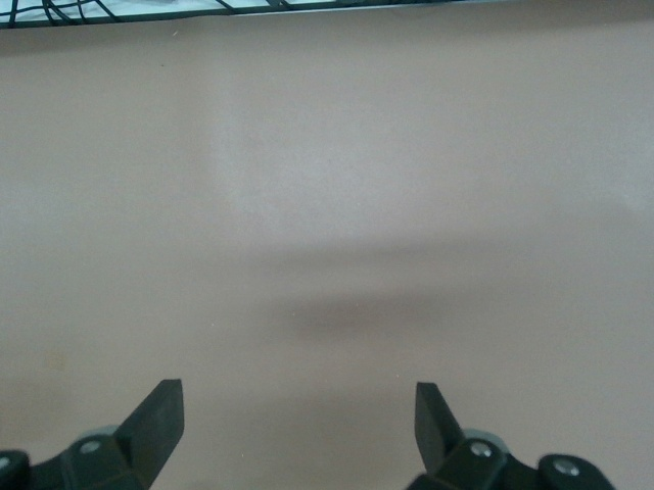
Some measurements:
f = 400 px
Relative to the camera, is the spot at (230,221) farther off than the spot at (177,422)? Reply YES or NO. YES.
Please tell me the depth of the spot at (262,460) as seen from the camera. 57.5 centimetres.
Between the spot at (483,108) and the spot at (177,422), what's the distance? It's about 52.0 centimetres.
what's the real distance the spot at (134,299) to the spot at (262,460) Looks like 29.8 centimetres.
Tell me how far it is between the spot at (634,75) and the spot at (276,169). I'd say 48.6 centimetres.
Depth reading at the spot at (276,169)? Roughly 53.3 centimetres.
